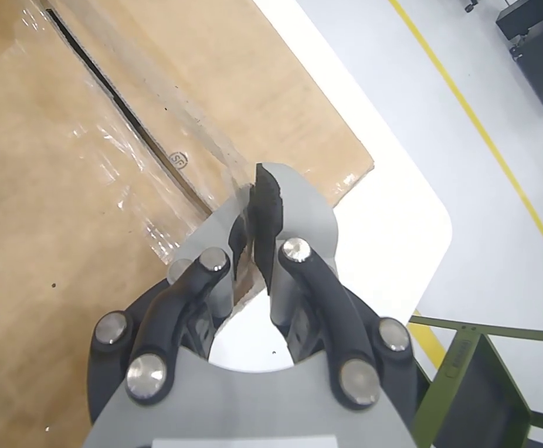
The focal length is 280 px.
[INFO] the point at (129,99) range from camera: 13.4 centimetres.
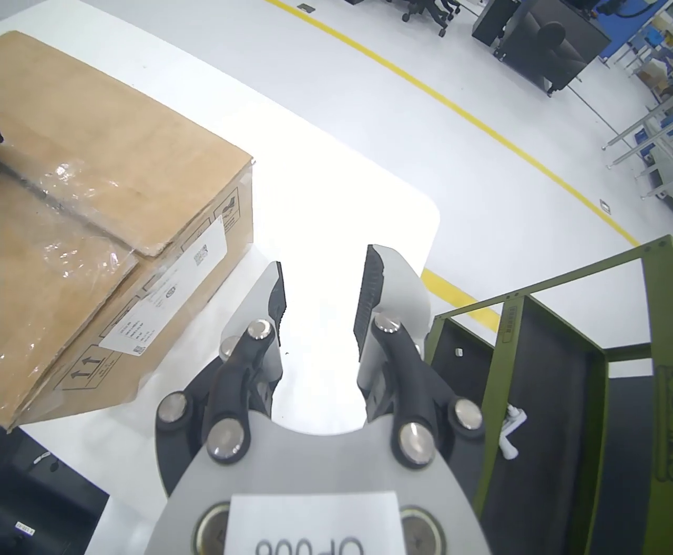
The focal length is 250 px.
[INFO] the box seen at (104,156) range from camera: 18.9 centimetres.
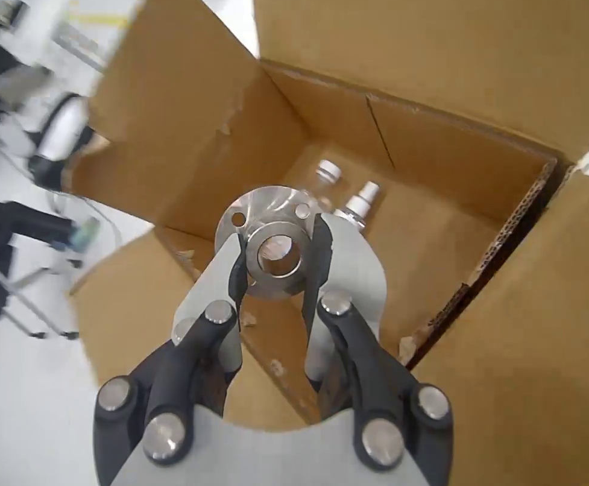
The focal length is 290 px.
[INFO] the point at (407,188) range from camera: 36.2 centimetres.
